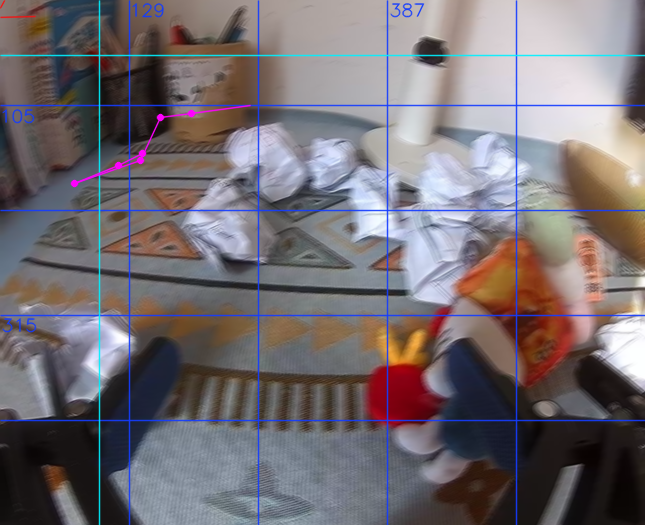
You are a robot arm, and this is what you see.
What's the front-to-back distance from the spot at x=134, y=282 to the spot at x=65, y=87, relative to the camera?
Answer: 4.6cm
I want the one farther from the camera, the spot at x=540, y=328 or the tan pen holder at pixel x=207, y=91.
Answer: the tan pen holder at pixel x=207, y=91
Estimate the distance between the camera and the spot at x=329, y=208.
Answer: 26.3cm
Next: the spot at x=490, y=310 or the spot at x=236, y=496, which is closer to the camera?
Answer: the spot at x=236, y=496
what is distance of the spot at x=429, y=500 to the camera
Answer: 10.8cm
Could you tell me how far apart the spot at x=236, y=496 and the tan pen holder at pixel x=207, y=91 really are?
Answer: 35.0cm
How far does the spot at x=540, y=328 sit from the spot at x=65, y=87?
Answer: 47.3cm
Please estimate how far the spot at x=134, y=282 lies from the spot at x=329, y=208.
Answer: 16.3cm
